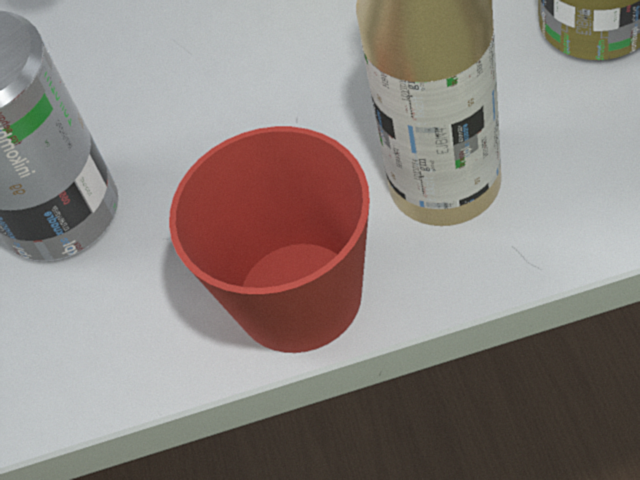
the cup at (277, 233) camera depth:
58.1 cm
camera-to-point at (577, 258) distance:
56.3 cm
camera range to the point at (64, 298):
59.7 cm
viewer distance to the point at (443, 216):
57.8 cm
the point at (47, 281) range from camera:
60.5 cm
deeper of the point at (527, 427) and the point at (255, 162):
the point at (527, 427)
the point at (52, 98) z-depth:
53.8 cm
